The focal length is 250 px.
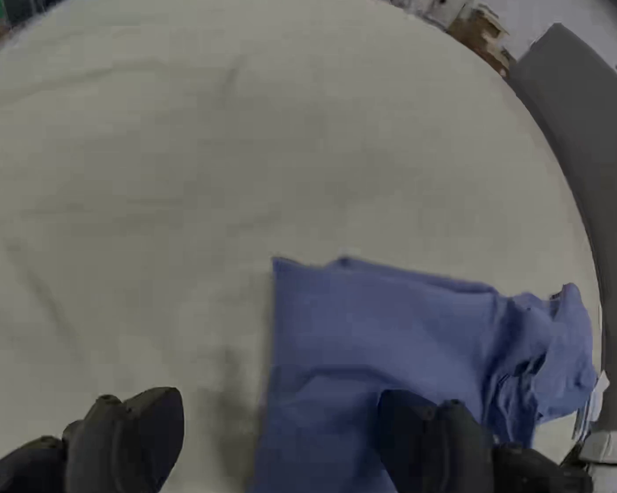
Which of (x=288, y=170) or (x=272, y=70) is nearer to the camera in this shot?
(x=288, y=170)

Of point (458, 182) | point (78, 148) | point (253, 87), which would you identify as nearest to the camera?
point (78, 148)

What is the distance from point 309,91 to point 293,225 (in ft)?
0.431

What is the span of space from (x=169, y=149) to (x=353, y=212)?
0.123 metres

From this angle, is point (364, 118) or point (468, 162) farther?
point (468, 162)

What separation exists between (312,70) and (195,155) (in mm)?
152

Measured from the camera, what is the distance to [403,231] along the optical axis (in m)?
0.168

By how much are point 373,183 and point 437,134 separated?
0.136 metres

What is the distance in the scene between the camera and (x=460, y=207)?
20.2 centimetres

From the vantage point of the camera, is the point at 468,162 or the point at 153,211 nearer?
the point at 153,211

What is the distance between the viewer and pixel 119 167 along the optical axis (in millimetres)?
121

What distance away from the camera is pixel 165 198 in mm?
124

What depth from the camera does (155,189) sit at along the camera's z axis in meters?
0.124

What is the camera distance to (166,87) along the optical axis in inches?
5.99

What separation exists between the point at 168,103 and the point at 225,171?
3.21 inches

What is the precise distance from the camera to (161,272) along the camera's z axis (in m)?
0.114

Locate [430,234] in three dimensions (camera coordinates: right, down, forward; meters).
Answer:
(0.092, -0.011, 0.176)

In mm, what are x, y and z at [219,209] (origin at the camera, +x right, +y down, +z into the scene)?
(-49, -21, 132)

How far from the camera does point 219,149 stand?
0.476 feet

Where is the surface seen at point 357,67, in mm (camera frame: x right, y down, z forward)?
(59, -201, 235)

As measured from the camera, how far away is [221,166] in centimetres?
14.1

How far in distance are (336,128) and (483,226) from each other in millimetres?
163

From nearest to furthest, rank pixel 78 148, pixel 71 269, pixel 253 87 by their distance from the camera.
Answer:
pixel 71 269
pixel 78 148
pixel 253 87
